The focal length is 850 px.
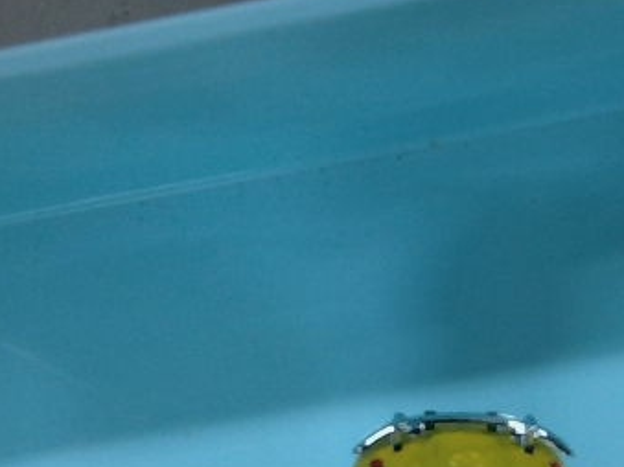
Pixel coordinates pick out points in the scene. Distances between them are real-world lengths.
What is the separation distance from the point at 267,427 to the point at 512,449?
0.078 metres

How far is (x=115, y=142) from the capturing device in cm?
16.5

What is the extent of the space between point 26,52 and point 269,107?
0.050 metres

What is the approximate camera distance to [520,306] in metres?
0.203

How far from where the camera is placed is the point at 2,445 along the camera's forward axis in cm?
21.9

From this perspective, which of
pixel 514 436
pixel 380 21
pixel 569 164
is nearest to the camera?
pixel 380 21

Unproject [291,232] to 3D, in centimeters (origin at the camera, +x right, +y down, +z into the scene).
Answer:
(-0.5, 0.0, 20.9)

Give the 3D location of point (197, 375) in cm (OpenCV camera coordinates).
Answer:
(-2.8, 3.5, 21.3)

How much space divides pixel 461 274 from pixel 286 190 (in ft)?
0.155

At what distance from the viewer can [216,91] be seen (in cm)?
14.2

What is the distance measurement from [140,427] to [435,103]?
4.30 inches

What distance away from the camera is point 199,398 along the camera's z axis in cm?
21.3

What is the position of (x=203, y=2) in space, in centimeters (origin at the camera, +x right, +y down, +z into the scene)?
(-2.6, -5.7, 22.0)

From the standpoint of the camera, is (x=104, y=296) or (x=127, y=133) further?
(x=104, y=296)

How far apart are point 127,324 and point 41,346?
0.022 meters

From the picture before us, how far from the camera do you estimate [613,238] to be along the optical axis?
7.89 inches

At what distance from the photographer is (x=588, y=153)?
201 millimetres

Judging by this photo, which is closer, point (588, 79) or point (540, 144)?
point (588, 79)

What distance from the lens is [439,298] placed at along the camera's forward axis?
8.06 inches

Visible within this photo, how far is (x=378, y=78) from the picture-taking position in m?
0.150

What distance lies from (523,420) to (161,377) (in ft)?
0.297

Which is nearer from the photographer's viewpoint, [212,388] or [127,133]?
[127,133]

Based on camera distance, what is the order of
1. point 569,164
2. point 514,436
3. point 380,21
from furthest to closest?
point 569,164 > point 514,436 > point 380,21
